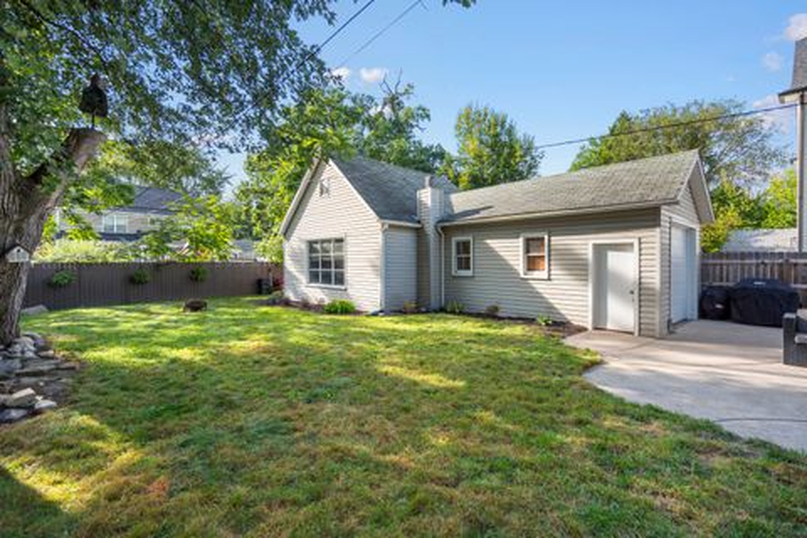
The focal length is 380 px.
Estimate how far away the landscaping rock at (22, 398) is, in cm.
409.8
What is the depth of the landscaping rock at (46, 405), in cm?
417.6
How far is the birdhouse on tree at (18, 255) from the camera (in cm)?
568.8
